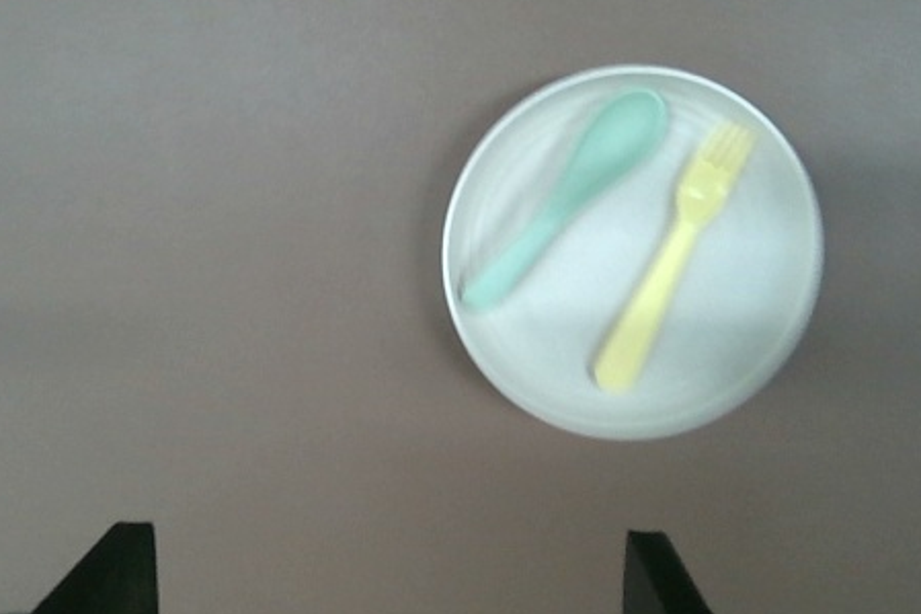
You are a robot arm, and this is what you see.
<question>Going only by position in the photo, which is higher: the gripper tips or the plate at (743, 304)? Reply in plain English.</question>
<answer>In the photo, the plate at (743, 304) appears higher than the gripper tips.</answer>
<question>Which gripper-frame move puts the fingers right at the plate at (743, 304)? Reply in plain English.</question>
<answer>The end effector reaches the plate at (743, 304) with its fingertips after moving 17.6 cm right, 2.1 cm up and 27.6 cm forward.</answer>
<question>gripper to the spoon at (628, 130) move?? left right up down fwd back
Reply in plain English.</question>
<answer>The end effector reaches the spoon at (628, 130) with its fingertips after moving 10.9 cm right, 11.5 cm up and 26.6 cm forward.</answer>
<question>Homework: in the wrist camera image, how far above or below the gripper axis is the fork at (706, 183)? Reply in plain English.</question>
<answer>For the arm to point straight at the fork at (706, 183), its up/down shift in the gripper's own frame is 8.7 cm up.</answer>
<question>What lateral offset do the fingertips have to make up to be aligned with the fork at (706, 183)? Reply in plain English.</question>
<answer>The horizontal offset in the image from the tool tip to the fork at (706, 183) is 15.3 cm right.</answer>
